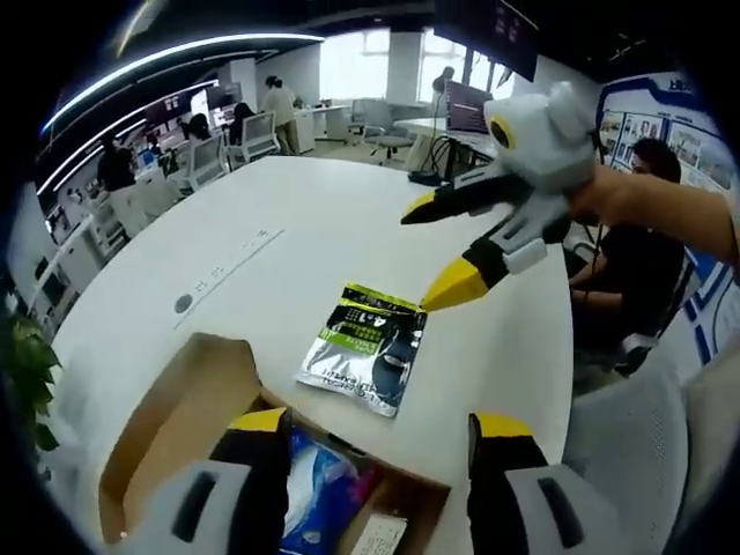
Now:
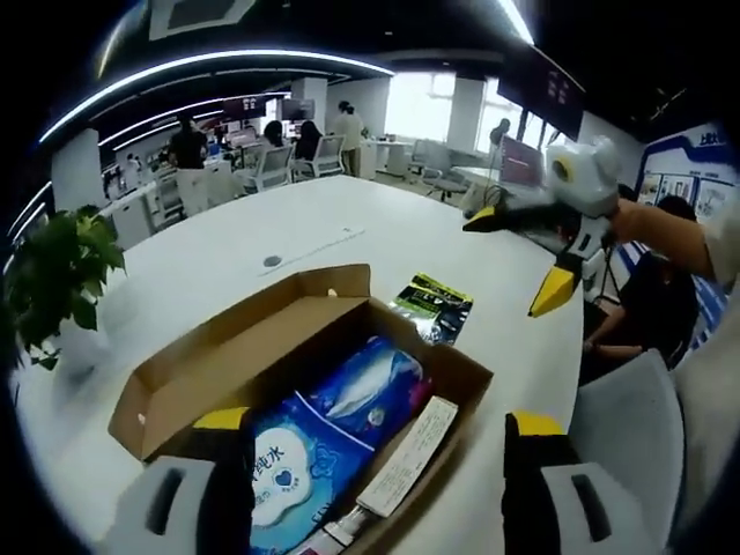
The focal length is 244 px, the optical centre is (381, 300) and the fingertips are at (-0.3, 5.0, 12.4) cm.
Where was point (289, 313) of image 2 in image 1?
[202, 389]
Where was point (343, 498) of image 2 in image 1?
out of view
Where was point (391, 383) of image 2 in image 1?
[318, 500]
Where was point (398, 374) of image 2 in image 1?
[324, 486]
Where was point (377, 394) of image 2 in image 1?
[305, 517]
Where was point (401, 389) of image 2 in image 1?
[335, 496]
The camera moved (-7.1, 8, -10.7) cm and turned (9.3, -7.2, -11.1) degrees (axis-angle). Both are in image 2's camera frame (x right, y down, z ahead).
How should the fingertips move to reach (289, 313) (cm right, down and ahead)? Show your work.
Same point in image 1: (202, 389)
Lens distortion: too large to triangulate
Depth by eye ≈ 31.0 cm
Right of the camera ≈ -12.2 cm
Down from the camera ≈ 1.8 cm
From the fingertips = (right, down, depth) - fingertips = (-12.2, 1.8, 31.0) - (-0.3, 5.0, 12.4) = (-11.9, -3.2, 18.6) cm
Between the fingers? no
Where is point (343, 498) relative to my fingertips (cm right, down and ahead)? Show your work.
Same point in image 1: out of view, so can't triangulate
Depth by eye ≈ 15.1 cm
Right of the camera ≈ -3.1 cm
Down from the camera ≈ 16.4 cm
From the fingertips = (right, down, depth) - fingertips = (-3.1, 16.4, 15.1) - (-0.3, 5.0, 12.4) = (-2.8, 11.4, 2.7) cm
Between the fingers? no
